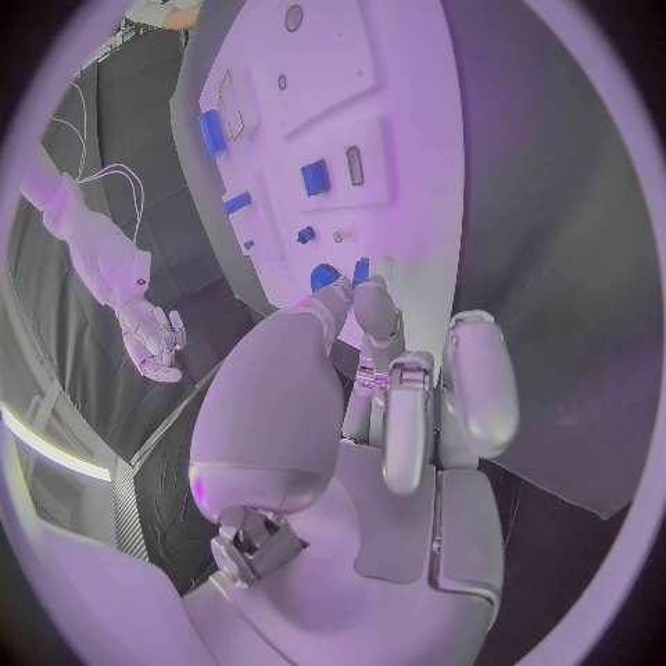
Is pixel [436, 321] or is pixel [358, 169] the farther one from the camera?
pixel [436, 321]
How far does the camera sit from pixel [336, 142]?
about 117 millimeters
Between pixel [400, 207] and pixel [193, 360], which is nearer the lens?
pixel [400, 207]
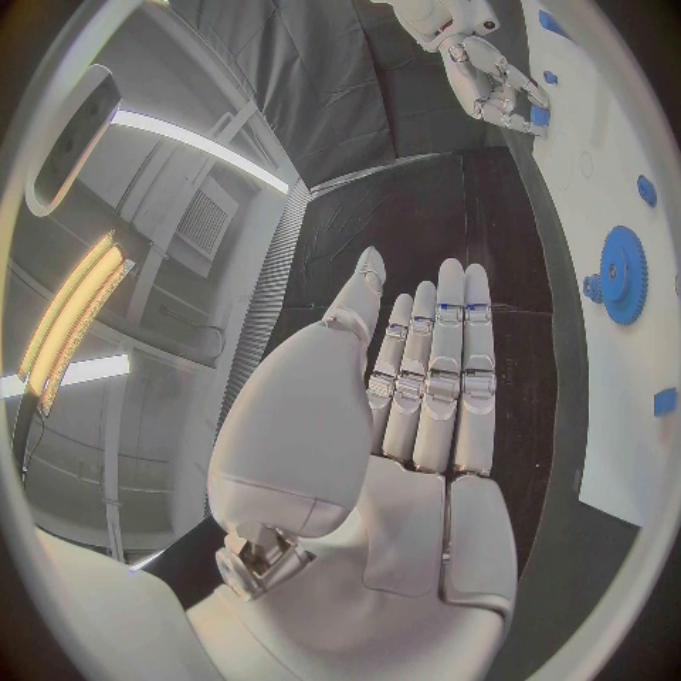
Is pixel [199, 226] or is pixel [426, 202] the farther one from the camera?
pixel [199, 226]
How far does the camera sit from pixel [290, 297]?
about 1183 millimeters
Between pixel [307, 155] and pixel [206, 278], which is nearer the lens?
pixel [307, 155]
